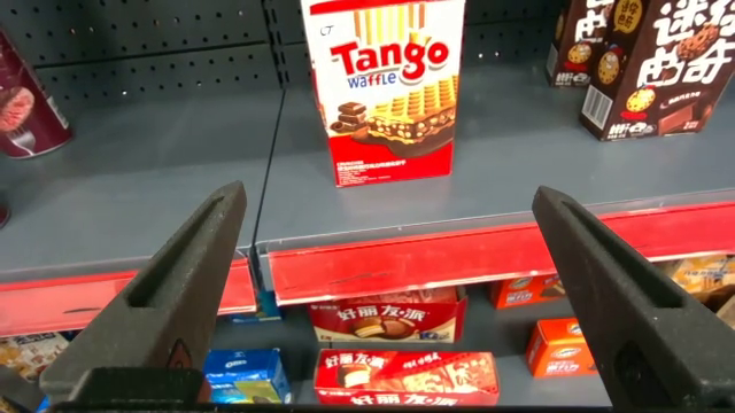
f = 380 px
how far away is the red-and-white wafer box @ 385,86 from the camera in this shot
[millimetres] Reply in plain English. From where the picture was taken, the red-and-white wafer box @ 385,86 is about 267 mm away.
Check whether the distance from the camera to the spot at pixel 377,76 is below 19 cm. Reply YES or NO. NO.
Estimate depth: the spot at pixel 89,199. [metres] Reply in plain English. Measured from the camera, the spot at pixel 89,199 is 0.330 m away.
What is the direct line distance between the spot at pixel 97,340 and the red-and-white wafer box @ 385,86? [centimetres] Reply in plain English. The straight-line distance between the spot at pixel 97,340 and the red-and-white wafer box @ 385,86 is 23.7 cm.
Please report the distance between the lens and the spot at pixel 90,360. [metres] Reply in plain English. The camera is separated from the spot at pixel 90,360 by 0.062 m.
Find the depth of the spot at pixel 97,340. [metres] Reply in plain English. The spot at pixel 97,340 is at a depth of 0.066 m.
